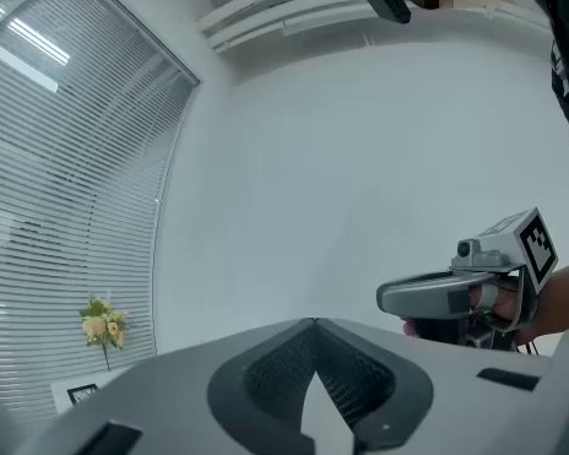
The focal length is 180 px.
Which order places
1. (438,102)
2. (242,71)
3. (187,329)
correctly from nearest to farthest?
(438,102) < (187,329) < (242,71)

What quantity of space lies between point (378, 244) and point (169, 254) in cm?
105.7

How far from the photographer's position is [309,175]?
2.956 feet

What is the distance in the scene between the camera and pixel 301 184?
3.007 feet

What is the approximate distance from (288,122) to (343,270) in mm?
898

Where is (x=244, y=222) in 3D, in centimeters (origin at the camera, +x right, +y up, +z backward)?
(-22.5, 2.7, -105.2)

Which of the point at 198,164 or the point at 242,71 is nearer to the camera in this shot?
the point at 198,164

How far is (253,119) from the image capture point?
3.873 ft

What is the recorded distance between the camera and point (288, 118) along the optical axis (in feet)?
3.390

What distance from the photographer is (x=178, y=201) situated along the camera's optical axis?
3.394ft

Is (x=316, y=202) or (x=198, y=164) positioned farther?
(x=198, y=164)

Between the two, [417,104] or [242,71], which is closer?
[417,104]

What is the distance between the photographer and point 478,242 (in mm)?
129

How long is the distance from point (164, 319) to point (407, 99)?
1.720 meters

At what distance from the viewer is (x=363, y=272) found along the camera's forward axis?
0.711 metres

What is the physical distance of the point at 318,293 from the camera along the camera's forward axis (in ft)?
2.596

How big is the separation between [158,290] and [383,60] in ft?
6.026

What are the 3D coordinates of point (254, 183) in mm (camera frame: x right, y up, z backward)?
(-176, 253, -1063)

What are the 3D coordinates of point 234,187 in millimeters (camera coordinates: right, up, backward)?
(-308, 247, -1133)

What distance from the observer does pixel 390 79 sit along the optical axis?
766mm

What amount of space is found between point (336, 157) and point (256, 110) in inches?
28.85

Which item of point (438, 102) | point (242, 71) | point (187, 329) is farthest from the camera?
point (242, 71)

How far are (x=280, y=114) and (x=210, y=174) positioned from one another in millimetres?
612
